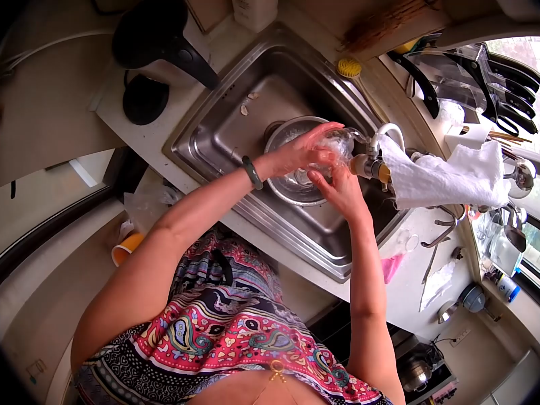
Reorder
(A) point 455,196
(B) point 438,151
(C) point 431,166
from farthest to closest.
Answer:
(B) point 438,151
(C) point 431,166
(A) point 455,196

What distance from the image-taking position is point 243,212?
0.528 metres

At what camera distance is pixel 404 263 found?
643 millimetres

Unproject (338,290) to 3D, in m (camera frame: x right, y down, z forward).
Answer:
(0.230, 0.305, 0.640)

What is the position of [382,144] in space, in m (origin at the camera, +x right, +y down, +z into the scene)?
(0.121, -0.062, 0.194)

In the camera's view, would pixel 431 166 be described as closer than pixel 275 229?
Yes

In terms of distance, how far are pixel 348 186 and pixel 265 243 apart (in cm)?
29.7

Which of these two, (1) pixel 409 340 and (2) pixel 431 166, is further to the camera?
(1) pixel 409 340

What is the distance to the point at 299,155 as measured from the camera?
0.337 m

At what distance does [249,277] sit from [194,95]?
47.9cm

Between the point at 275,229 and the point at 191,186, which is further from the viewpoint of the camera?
the point at 275,229

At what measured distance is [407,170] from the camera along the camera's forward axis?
0.171 m

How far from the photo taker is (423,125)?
412 mm

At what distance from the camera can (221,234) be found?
28.03 inches

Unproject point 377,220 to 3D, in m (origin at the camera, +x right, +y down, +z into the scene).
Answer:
(0.334, 0.060, 0.584)

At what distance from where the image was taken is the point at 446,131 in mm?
394

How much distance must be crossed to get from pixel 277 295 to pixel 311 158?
481 millimetres

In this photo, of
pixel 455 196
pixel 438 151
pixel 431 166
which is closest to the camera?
pixel 455 196

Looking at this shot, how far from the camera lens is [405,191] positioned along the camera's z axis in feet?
0.558

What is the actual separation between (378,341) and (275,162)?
36.6 cm

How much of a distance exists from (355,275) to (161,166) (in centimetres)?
51.5

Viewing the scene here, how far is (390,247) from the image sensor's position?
0.605 meters

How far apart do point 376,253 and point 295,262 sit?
28.2 cm
